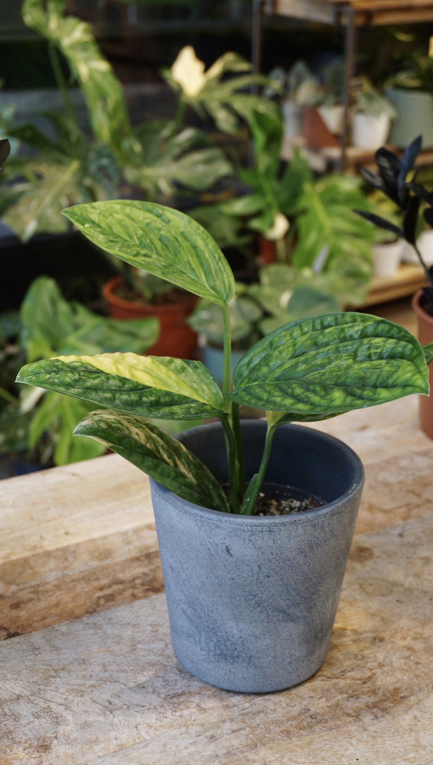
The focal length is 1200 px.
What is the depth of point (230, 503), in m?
0.772
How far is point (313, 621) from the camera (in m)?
0.739
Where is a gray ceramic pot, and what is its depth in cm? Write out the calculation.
Pixel: (259, 562)
Edge pixels: (226, 689), (295, 427)
Apparent size = sqrt((295 - 226)**2 + (689 - 427)**2) = 271 px
Real size ~ 16.4 cm
Depth = focal length * real size / apparent size = 1200 * 16.4 / 271 = 72.6 cm
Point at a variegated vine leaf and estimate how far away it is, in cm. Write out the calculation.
Pixel: (131, 383)
Edge pixels: (21, 369), (222, 395)
Apparent size = sqrt((222 - 21)**2 + (395 - 369)**2) = 203 px
Real size ~ 11.5 cm
Depth = focal length * real size / apparent size = 1200 * 11.5 / 203 = 68.0 cm
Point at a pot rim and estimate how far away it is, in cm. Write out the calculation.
Pixel: (274, 518)
Edge pixels: (162, 492), (364, 476)
Apparent size = sqrt((364 - 162)**2 + (492 - 476)**2) = 203 px
Real size ~ 11.7 cm
Depth = focal length * real size / apparent size = 1200 * 11.7 / 203 = 69.2 cm
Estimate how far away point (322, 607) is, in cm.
73.9
